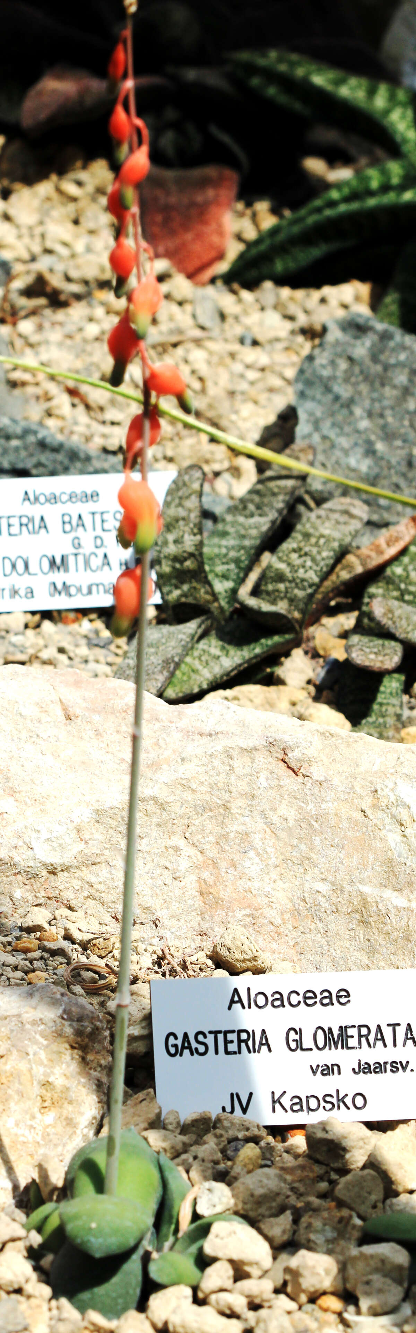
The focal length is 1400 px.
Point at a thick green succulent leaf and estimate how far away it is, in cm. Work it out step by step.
Position in the image: (183, 549)
Edges: (183, 469), (184, 619)
Span in the image = sqrt((184 - 183)^2 + (619 - 469)^2) = 150 px
Real span: about 6.8 cm
Depth = focal length * real span / span in the image = 1400 * 6.8 / 150 = 63.5 cm
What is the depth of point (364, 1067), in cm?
44.5
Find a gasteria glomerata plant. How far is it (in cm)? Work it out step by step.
Position in the image: (120, 1167)
Edges: (111, 1316), (129, 0)
Span in the image = sqrt((129 - 111)^2 + (1316 - 0)^2) = 1316 px
Real span: about 34.0 cm
Depth = focal length * real span / span in the image = 1400 * 34.0 / 1316 = 36.2 cm
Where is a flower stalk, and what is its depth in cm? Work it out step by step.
Position in the image: (128, 496)
Edges: (112, 1192), (128, 0)
Span in the image = sqrt((128 - 112)^2 + (1192 - 0)^2) = 1192 px
Real span: about 28.6 cm
Depth = focal length * real span / span in the image = 1400 * 28.6 / 1192 = 33.6 cm
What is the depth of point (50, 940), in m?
0.477
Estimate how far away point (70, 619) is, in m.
0.670
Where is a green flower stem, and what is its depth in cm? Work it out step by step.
Position in the image: (136, 740)
Edges: (112, 1188), (128, 12)
Span in the image = sqrt((128 - 112)^2 + (1188 - 12)^2) = 1176 px
Real span: about 30.3 cm
Depth = focal length * real span / span in the image = 1400 * 30.3 / 1176 = 36.1 cm
